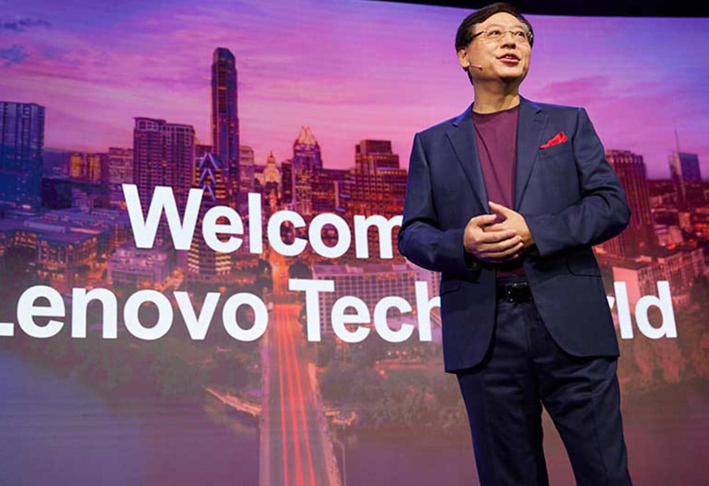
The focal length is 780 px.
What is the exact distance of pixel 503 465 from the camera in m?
1.54

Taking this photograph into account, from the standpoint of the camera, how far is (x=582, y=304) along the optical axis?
1.53 metres

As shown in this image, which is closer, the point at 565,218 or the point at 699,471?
the point at 565,218

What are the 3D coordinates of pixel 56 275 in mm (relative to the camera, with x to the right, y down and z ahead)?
(-1300, 140, 3372)

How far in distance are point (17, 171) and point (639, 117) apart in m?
3.33

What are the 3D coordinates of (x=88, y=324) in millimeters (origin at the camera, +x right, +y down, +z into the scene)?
(-1150, 354, 3348)

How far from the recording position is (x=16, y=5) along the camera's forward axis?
3550mm

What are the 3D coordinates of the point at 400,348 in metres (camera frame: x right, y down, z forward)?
(0.22, 0.51, 3.76)

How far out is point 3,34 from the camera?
3.49 m

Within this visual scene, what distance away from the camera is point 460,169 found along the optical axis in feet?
5.52

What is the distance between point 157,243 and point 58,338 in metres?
0.59

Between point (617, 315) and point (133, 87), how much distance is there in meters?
2.72

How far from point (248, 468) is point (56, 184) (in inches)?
60.2

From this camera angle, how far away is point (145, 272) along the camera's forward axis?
11.5 ft

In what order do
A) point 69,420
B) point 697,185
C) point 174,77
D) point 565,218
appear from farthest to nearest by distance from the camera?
point 697,185
point 174,77
point 69,420
point 565,218

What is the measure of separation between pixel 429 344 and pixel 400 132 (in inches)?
44.1

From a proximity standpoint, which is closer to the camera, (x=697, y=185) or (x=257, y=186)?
(x=257, y=186)

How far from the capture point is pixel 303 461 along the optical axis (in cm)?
343

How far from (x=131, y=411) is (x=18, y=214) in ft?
3.26

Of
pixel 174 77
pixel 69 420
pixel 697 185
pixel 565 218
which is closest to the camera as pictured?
pixel 565 218

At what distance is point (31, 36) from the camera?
139 inches

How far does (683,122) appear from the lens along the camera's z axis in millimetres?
4540
